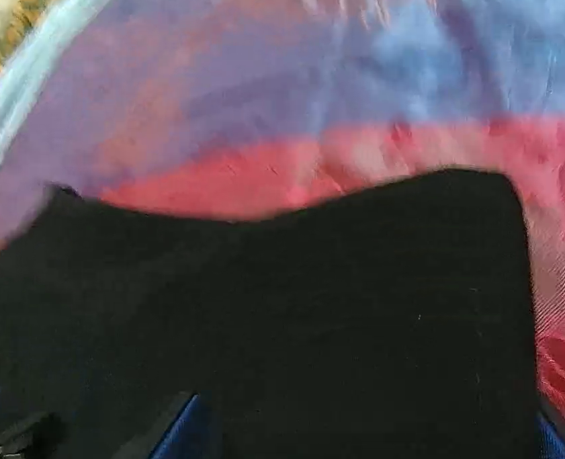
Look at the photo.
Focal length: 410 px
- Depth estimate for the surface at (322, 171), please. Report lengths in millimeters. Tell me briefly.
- Approximately 216 millimetres.
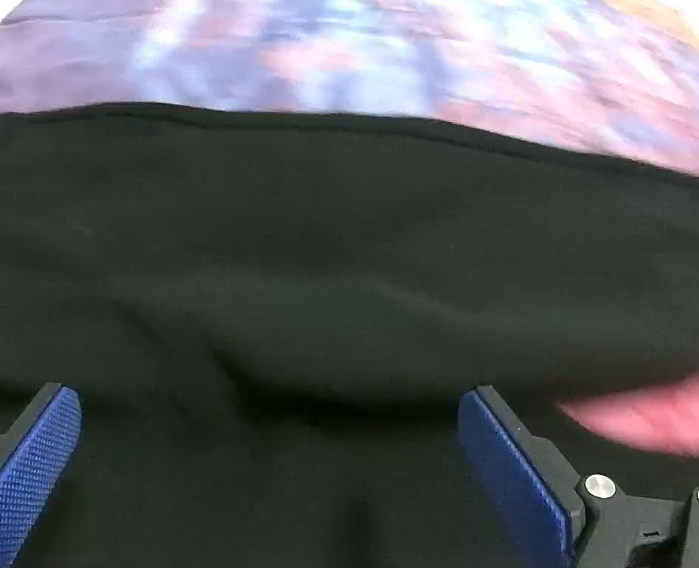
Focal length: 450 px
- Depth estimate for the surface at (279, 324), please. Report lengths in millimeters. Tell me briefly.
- Approximately 164 millimetres.
